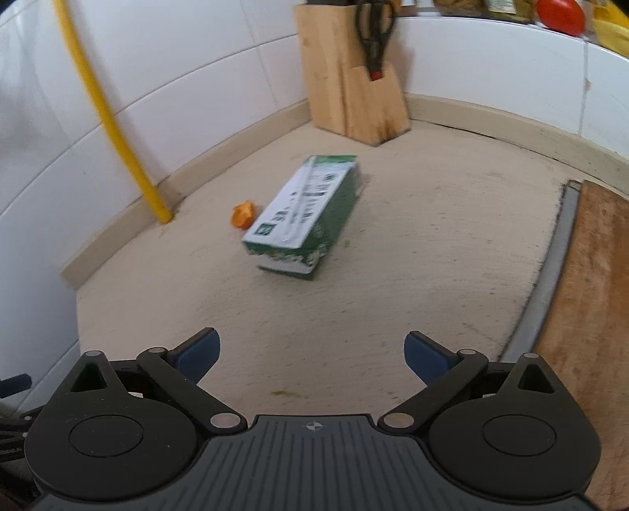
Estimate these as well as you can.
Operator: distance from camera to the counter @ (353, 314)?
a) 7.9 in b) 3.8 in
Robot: a
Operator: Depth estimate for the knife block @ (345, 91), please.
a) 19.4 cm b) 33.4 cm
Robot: b
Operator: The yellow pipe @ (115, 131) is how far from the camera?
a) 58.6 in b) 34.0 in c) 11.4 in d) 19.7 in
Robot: c
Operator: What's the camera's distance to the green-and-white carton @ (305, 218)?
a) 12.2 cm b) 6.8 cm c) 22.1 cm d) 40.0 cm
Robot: c
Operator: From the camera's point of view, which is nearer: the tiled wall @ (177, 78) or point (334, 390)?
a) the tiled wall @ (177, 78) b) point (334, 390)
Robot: b
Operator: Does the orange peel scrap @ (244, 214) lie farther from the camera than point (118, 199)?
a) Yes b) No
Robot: b
